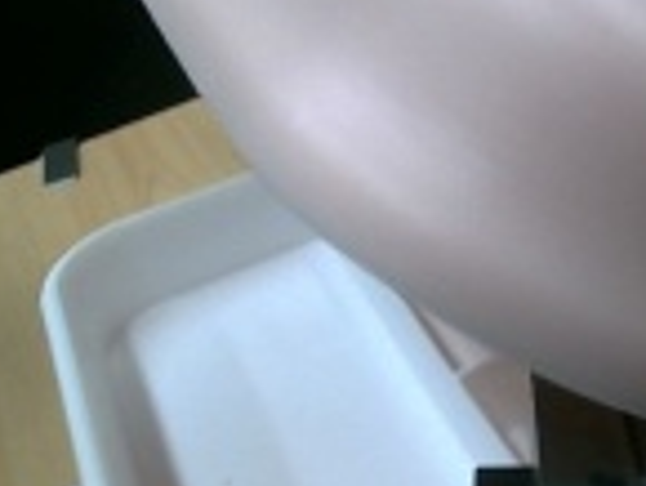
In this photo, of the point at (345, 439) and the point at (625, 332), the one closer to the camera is the point at (625, 332).
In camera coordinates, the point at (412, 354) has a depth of 24.7 cm.
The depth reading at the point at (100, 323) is 28.2 cm.
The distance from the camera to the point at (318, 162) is 7.9 cm.
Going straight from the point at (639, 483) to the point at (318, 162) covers 3.6 cm.
